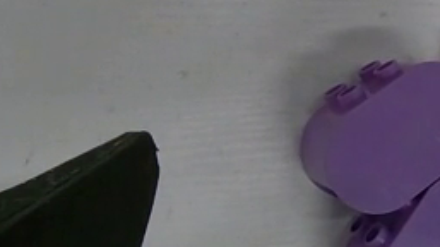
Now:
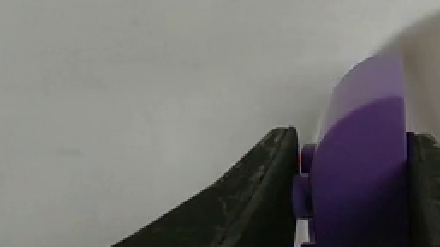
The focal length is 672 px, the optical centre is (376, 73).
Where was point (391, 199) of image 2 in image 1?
moved
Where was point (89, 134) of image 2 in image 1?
out of view
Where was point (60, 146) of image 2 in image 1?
out of view
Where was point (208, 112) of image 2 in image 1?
out of view
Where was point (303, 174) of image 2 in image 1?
on the gripper
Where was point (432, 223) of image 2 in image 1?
on the gripper
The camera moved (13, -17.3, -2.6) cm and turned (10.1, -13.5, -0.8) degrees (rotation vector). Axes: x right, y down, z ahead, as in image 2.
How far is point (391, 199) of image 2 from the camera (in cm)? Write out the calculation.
In image 1: it moved, so can't triangulate
Estimated depth ≈ 13.3 cm
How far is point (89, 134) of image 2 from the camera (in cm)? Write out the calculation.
In image 1: out of view, so can't triangulate
Estimated depth ≈ 29.9 cm
